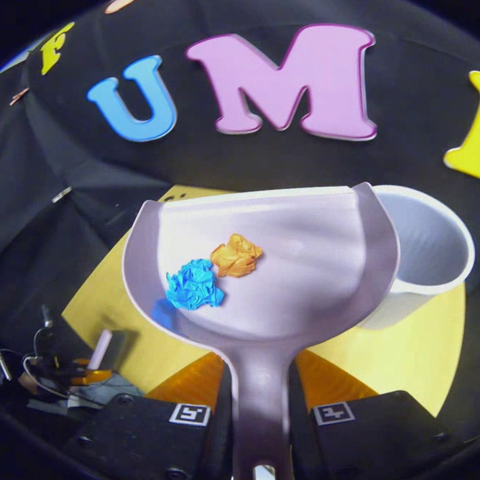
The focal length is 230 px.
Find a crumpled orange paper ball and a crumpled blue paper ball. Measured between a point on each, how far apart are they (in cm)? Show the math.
Crumpled orange paper ball: at (236, 255), depth ≈ 17.7 cm
Crumpled blue paper ball: at (193, 285), depth ≈ 16.9 cm
Difference across the image ≈ 4.2 cm
Depth difference = 17.7 - 16.9 = 0.8 cm
Straight-line distance = √(difference across the image² + depth difference²) = √(4.2² + 0.8²) = 4.3 cm
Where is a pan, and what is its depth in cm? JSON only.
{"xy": [300, 271], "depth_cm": 17.2}
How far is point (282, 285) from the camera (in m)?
0.17
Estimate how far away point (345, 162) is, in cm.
37.1
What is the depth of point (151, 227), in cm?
18.9
